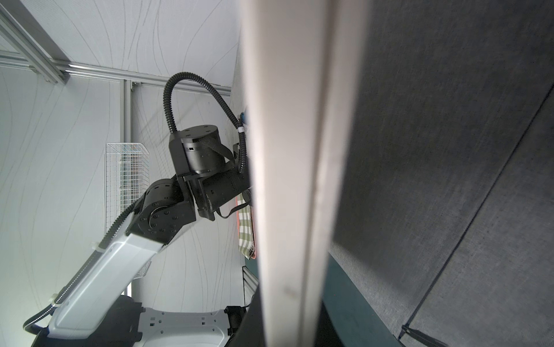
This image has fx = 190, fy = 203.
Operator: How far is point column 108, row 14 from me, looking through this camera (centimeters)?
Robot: 48.4 centimeters
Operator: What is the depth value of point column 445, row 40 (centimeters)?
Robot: 14.0 centimeters
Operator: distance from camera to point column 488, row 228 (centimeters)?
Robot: 13.4 centimeters
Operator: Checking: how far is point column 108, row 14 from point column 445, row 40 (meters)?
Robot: 0.704 meters
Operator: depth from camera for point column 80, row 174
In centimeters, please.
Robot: 63.2 centimeters
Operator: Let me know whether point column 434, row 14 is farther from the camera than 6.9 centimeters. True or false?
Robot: True
